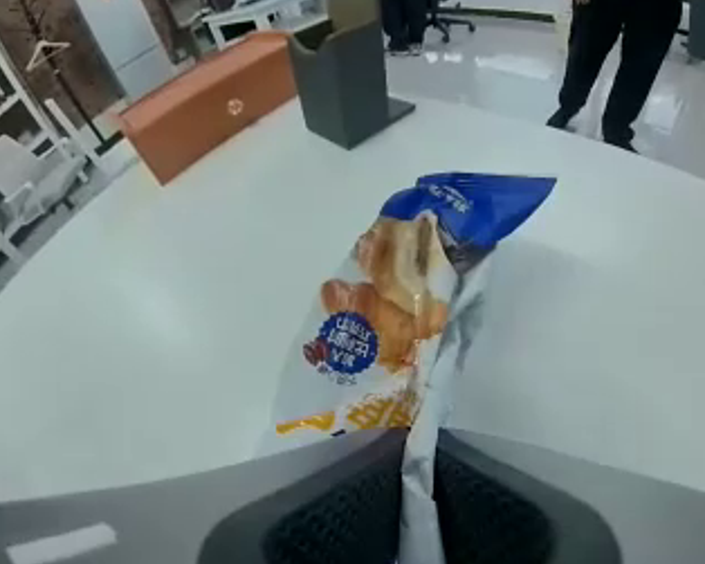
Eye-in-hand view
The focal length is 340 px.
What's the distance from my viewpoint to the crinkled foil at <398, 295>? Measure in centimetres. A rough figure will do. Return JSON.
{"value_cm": 12}

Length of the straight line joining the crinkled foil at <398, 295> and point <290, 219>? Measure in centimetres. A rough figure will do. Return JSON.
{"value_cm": 17}

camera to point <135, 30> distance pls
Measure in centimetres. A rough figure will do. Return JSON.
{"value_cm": 251}

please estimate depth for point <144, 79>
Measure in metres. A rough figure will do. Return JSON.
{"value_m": 2.82}

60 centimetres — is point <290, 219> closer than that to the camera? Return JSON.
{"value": true}

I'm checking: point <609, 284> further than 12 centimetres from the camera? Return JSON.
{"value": true}

